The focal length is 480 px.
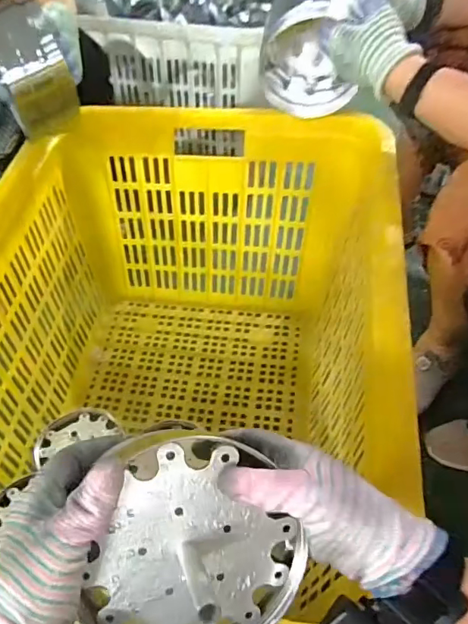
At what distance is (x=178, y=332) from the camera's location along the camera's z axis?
3.616 ft

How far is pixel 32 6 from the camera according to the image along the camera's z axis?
2.170 ft

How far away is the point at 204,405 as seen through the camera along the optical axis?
0.963 meters

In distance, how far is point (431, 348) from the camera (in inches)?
38.17

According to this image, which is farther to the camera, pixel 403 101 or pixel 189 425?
pixel 189 425

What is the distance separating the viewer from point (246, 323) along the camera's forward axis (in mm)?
1125

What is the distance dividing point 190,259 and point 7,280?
0.452m

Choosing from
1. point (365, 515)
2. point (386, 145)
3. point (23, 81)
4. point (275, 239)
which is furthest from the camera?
point (275, 239)

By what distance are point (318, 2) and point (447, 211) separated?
37.1 cm

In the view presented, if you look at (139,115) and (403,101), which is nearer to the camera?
(403,101)

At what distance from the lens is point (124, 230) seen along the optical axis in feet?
3.506

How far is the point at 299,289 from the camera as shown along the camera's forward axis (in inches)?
43.73

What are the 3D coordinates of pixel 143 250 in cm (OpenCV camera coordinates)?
(-20.5, -12.6, 110.2)

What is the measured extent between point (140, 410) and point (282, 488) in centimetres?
70.9

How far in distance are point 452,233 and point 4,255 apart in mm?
627

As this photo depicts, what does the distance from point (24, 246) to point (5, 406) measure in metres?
0.265

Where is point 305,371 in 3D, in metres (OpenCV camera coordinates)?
(0.145, 0.132, 1.025)

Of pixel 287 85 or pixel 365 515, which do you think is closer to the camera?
pixel 365 515

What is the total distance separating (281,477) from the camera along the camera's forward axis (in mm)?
284

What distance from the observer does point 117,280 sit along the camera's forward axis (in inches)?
44.29

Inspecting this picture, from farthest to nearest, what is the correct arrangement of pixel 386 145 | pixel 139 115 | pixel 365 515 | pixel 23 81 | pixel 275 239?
pixel 275 239 → pixel 139 115 → pixel 386 145 → pixel 23 81 → pixel 365 515

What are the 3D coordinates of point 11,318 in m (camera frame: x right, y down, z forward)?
(-0.359, 0.012, 0.751)

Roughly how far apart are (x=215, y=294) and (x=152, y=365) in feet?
0.763
